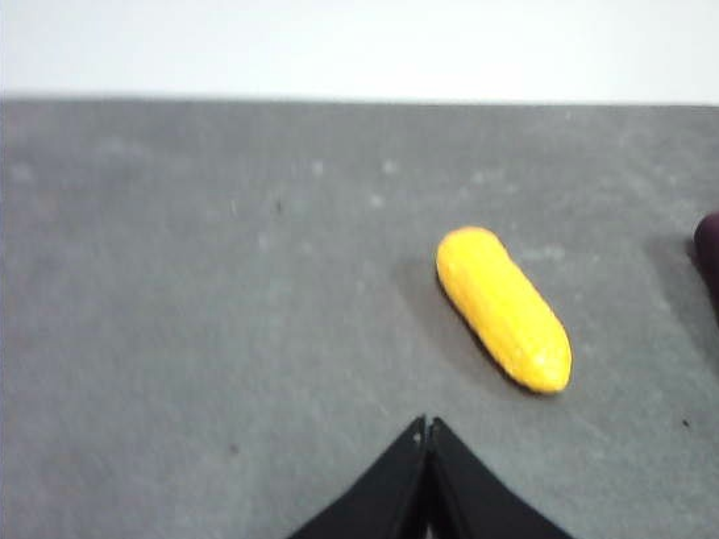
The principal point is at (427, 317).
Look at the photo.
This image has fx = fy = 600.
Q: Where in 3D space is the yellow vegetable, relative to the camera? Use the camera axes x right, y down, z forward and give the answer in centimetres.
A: (4.0, -0.5, 31.7)
